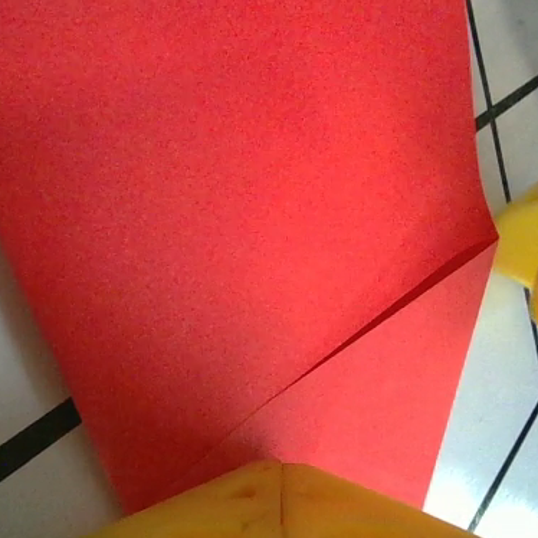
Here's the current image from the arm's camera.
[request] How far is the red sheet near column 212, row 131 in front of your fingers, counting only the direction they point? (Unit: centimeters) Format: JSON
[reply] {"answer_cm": 2.2}
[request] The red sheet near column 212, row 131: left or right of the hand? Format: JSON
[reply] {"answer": "left"}
